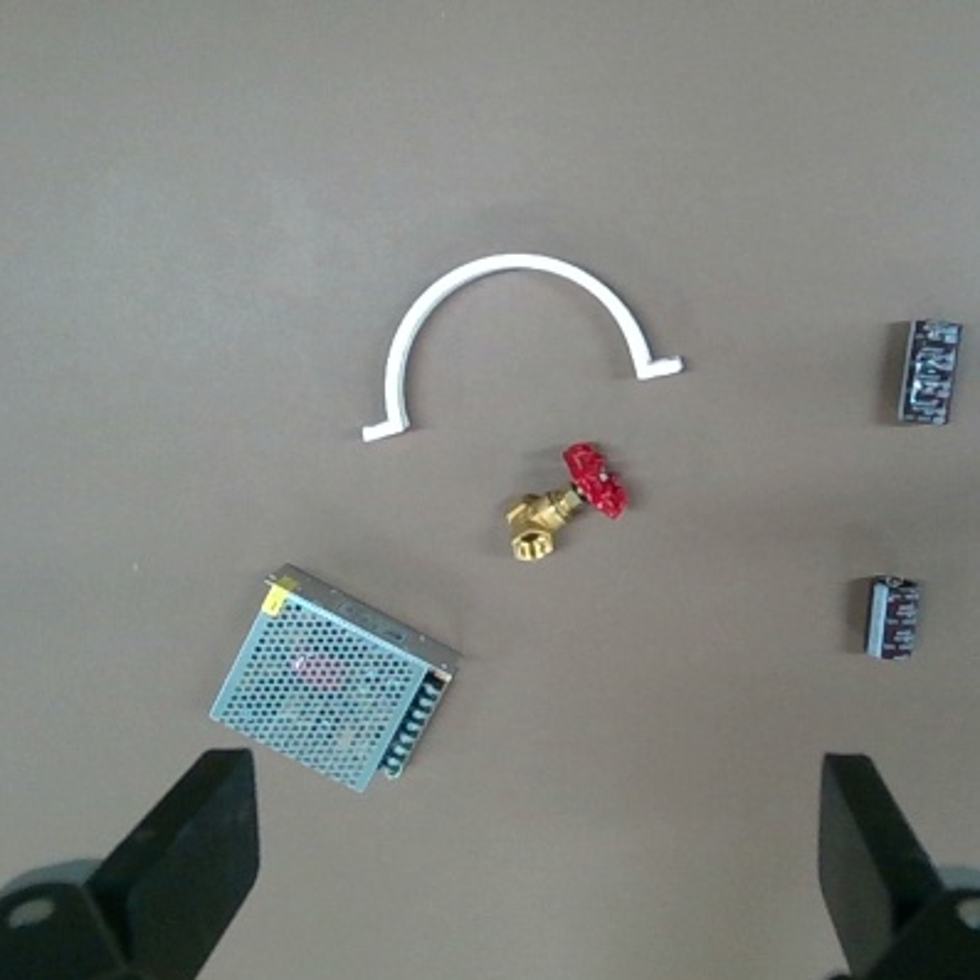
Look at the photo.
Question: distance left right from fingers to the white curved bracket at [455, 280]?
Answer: About 3.0 inches to the left, I think.

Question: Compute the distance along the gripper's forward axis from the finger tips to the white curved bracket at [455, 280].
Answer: Approx. 16.7 inches.

